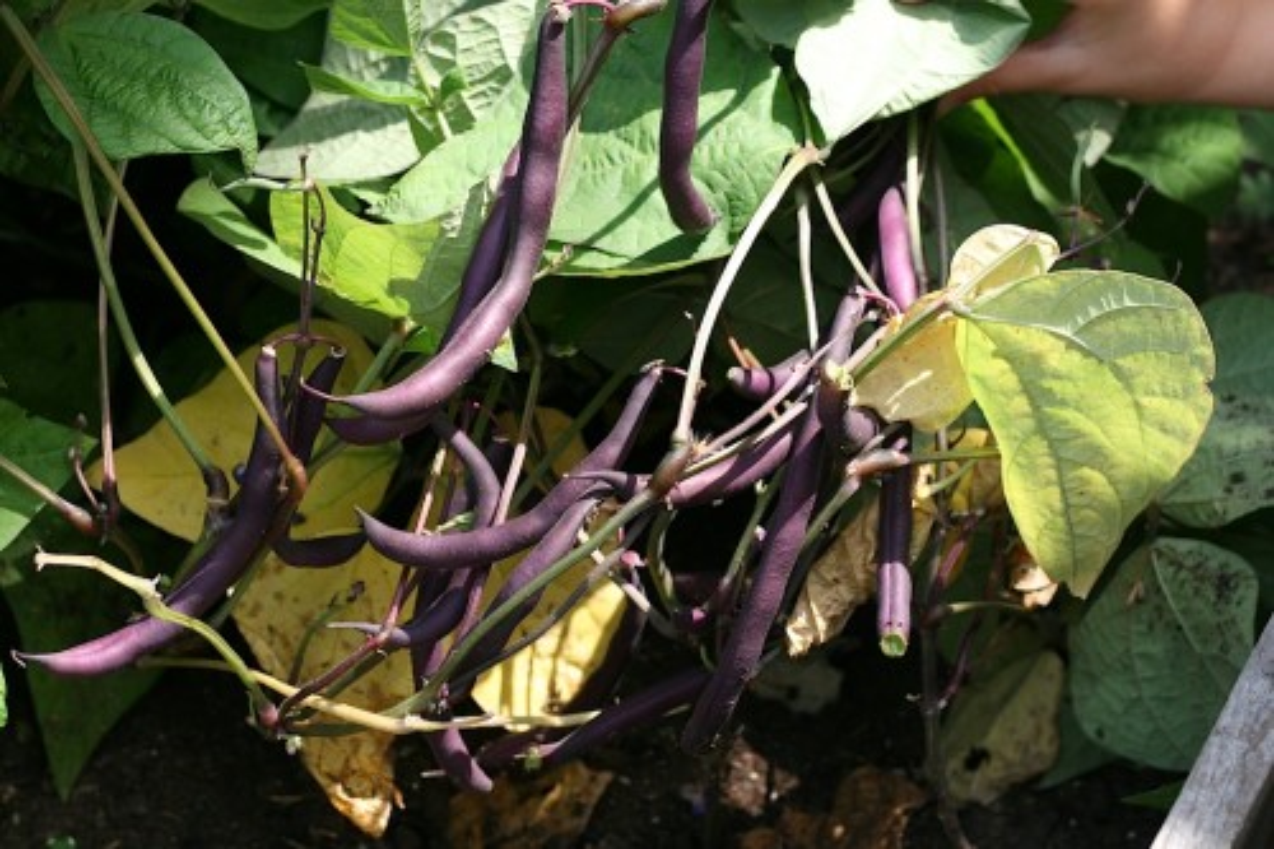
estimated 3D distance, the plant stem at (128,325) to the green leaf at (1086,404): 27.8 cm
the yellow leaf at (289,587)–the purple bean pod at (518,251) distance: 18.3 cm
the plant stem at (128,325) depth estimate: 91.6 cm
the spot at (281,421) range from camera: 88.4 cm
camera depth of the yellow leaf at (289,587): 99.7 cm
